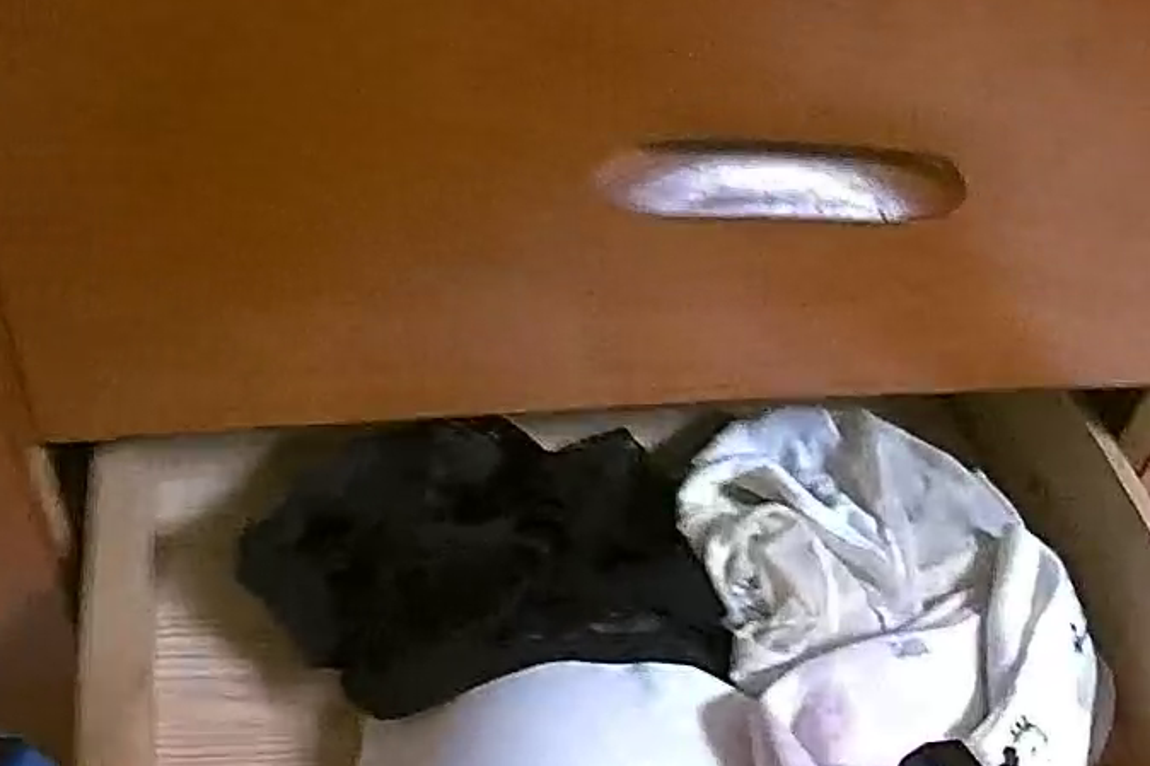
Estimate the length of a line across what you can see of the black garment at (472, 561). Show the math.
Physical size ≈ 13.7 cm
Opposite edges: (252, 590), (682, 535)
Size in pixels = √((682 − 252)² + (590 − 535)²) = 434 px
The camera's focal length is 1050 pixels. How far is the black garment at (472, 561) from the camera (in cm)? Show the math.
Depth = focal length × physical size / size in pixels = 1050 × 13.7 / 434 = 33.1 cm
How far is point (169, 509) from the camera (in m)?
0.36
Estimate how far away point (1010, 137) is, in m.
0.23
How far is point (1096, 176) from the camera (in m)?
0.24
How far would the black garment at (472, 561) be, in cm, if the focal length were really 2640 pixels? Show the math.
Depth = focal length × physical size / size in pixels = 2640 × 13.7 / 434 = 83.3 cm
